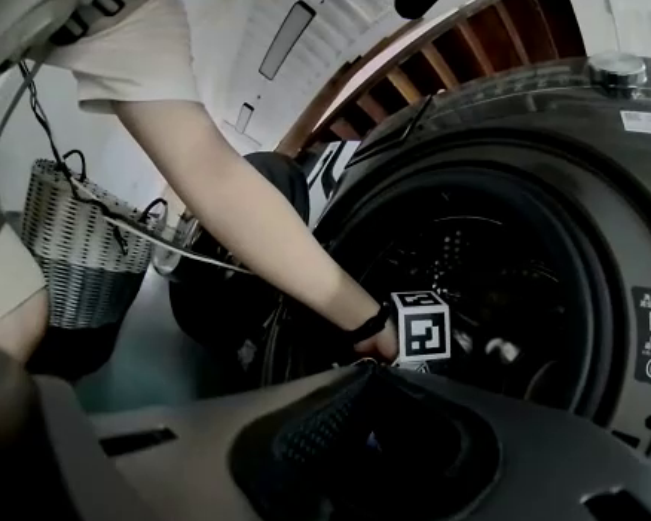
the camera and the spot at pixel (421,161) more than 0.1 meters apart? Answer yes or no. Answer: yes
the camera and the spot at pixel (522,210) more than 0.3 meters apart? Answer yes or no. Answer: no
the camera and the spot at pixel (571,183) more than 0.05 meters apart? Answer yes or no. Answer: yes
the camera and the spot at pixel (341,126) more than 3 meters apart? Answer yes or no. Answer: no
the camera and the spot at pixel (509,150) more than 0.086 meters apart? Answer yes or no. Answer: yes
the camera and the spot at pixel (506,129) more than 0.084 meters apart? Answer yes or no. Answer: yes
